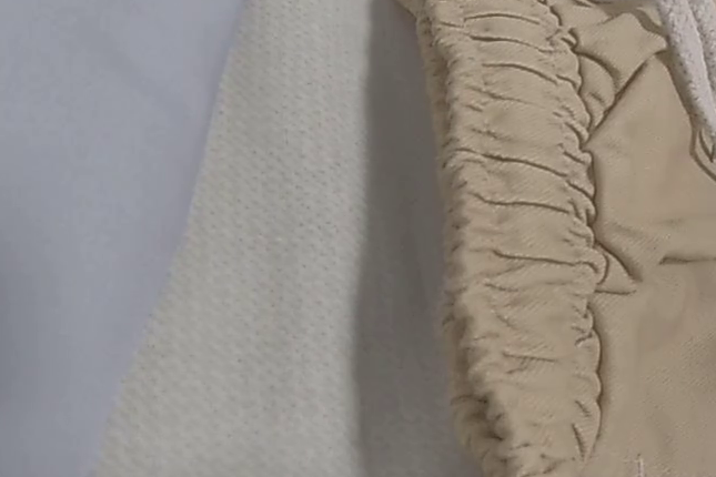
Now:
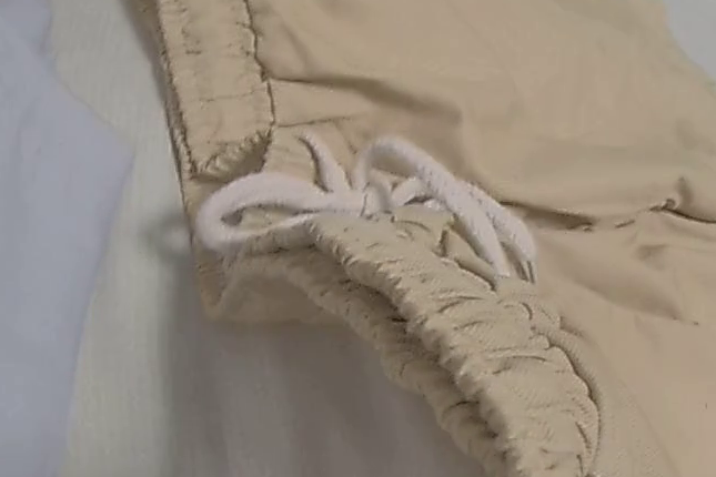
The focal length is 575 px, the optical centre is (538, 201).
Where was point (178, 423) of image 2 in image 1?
[352, 212]
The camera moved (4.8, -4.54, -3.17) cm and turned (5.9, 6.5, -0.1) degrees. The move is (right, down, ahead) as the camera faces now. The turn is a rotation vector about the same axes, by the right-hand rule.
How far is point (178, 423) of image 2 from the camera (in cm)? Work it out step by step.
Match in image 1: (352, 212)
Lens distortion: too large to triangulate
Depth by eye: about 12.9 cm
